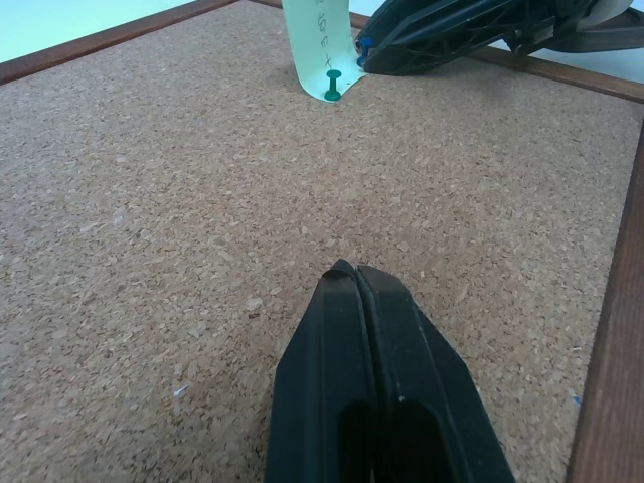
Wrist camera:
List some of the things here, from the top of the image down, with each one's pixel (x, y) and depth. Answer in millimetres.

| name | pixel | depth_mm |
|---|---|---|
| light green paper | [321, 39] | 182 |
| green push pin | [332, 95] | 182 |

